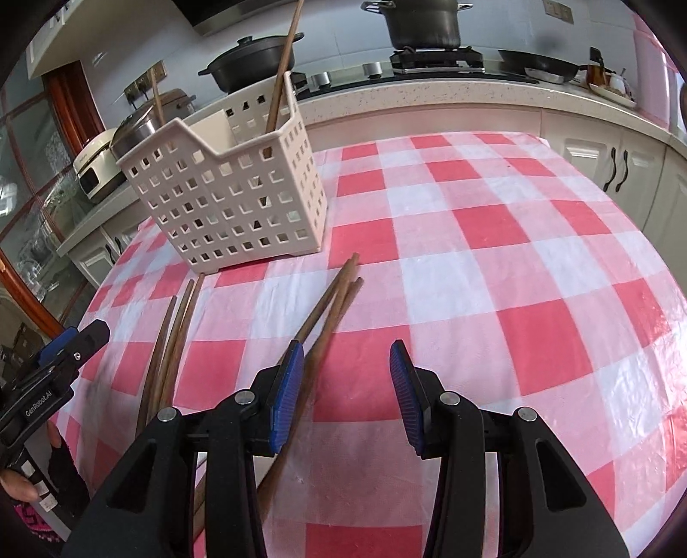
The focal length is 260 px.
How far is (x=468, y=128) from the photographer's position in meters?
0.360

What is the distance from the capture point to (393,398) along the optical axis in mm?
127

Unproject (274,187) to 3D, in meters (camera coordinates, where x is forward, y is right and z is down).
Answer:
(0.174, -0.050, -0.068)

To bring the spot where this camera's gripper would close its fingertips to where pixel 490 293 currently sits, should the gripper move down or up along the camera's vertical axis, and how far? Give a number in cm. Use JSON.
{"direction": "up", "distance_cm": 3.0}

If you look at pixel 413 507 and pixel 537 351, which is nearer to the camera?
pixel 413 507

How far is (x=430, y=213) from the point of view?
0.224 m

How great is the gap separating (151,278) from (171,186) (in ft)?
0.574

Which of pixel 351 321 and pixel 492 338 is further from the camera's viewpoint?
pixel 351 321

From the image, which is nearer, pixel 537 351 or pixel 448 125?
pixel 537 351

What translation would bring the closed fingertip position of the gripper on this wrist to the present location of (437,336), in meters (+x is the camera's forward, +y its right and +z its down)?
(0.016, 0.052, -0.006)

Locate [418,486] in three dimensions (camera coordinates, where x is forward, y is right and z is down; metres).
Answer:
(0.093, 0.034, 0.094)

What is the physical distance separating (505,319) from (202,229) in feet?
0.779

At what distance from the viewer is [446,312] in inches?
6.06

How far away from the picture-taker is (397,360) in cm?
11.0

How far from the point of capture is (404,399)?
0.089m

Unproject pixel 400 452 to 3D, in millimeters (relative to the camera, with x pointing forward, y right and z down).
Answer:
(107, 27, 81)

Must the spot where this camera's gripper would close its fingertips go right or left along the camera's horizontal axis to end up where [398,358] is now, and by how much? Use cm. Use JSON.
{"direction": "right", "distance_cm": 2.2}

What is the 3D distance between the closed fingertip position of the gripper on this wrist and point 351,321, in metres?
0.040

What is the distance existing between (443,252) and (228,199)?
167 millimetres

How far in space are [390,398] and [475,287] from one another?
91 mm

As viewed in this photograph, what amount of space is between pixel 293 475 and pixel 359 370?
7.0cm

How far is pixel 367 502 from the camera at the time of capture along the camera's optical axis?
0.092 meters

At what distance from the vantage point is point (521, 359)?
0.393 ft

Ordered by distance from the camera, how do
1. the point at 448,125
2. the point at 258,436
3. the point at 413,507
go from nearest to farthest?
1. the point at 258,436
2. the point at 413,507
3. the point at 448,125

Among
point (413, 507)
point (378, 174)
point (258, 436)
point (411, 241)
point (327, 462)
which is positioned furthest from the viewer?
point (378, 174)

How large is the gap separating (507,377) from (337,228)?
0.184 m

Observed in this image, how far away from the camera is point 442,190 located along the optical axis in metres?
0.246
